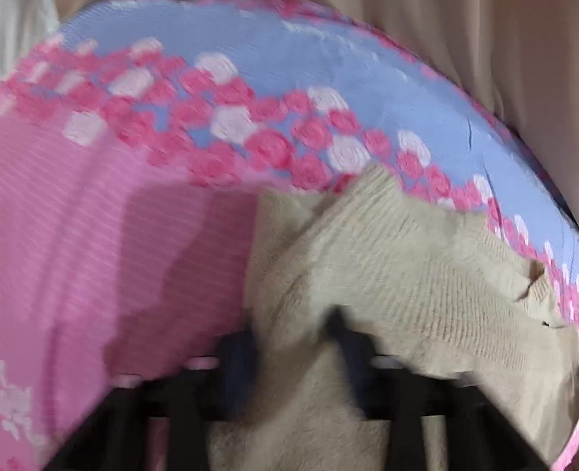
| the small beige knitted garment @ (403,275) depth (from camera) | 14.3 centimetres |
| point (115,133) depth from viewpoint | 14.7 centimetres |
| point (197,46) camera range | 19.4 centimetres |
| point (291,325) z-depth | 10.4 centimetres |
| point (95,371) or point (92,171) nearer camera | point (95,371) |
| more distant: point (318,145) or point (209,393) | point (318,145) |
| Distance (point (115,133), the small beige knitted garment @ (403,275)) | 21.5 centimetres |
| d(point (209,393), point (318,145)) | 16.9 centimetres |
